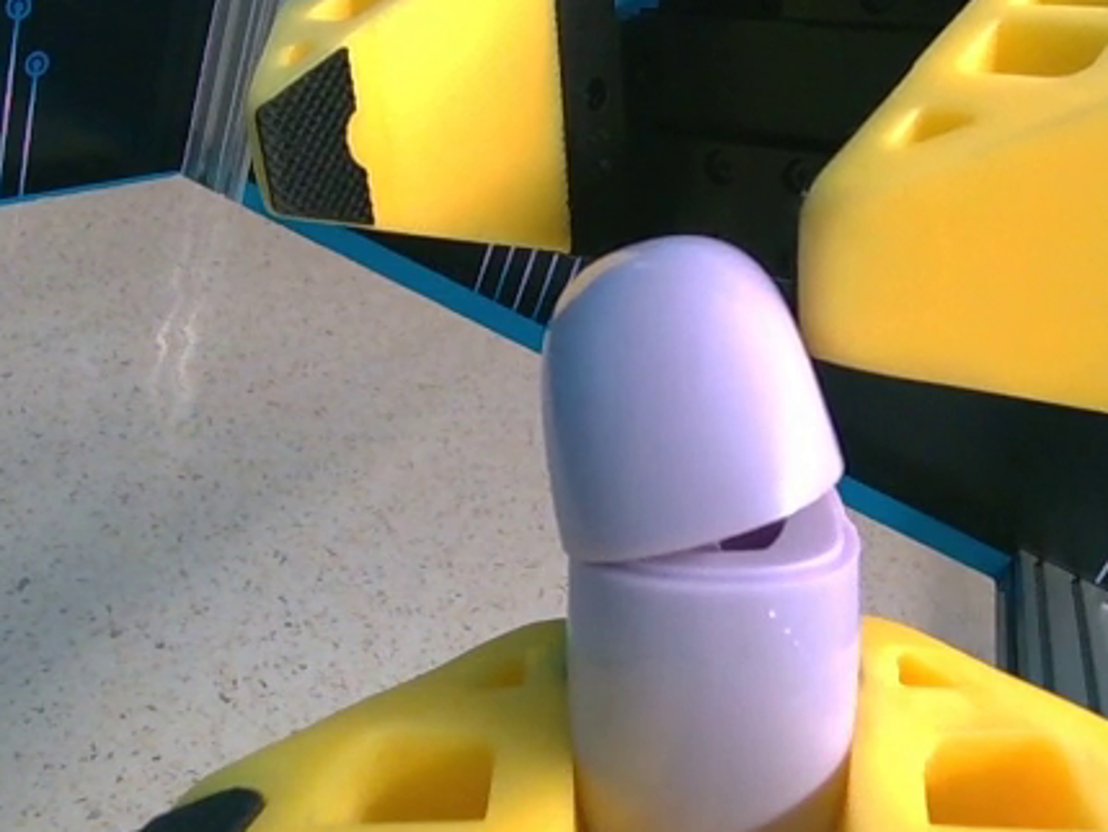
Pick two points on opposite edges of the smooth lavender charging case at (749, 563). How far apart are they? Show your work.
Actual size ≈ 1.9 cm
Endpoints: (570, 580), (860, 553)
Apparent size = √((860 - 570)² + (580 - 553)²) = 291 px
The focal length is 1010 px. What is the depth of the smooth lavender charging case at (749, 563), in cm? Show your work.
Distance = focal length × actual size / apparent size = 1010 × 1.9 / 291 = 6.6 cm
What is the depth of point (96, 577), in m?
0.416
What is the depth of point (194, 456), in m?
0.507
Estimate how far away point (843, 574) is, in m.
0.064
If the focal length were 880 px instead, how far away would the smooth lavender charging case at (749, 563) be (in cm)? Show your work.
Distance = focal length × actual size / apparent size = 880 × 1.9 / 291 = 5.7 cm
